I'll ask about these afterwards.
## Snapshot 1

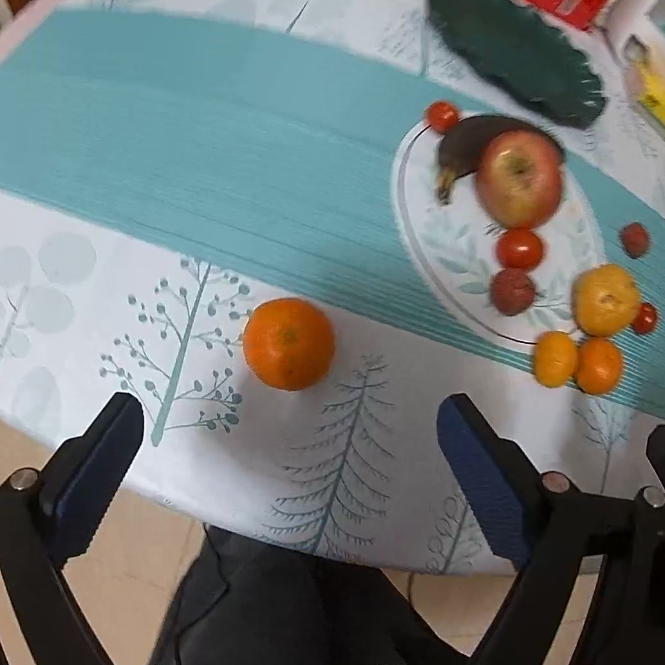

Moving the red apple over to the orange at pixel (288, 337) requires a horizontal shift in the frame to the left.
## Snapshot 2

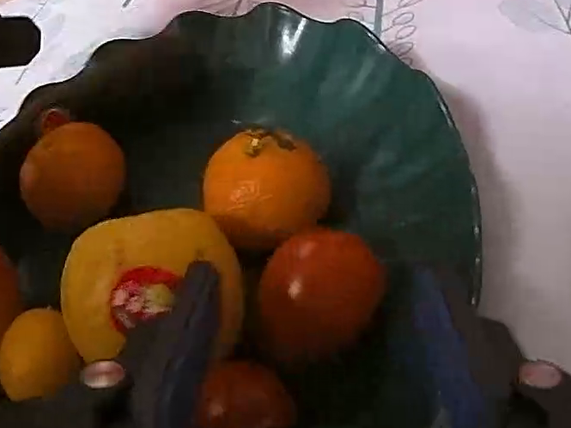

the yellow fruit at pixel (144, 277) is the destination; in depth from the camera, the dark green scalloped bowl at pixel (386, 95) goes closer
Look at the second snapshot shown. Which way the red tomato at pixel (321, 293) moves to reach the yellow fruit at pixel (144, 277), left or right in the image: left.
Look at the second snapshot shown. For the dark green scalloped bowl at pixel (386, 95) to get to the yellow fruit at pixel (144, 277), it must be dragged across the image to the left.
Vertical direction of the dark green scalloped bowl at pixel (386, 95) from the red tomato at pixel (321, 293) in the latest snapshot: up
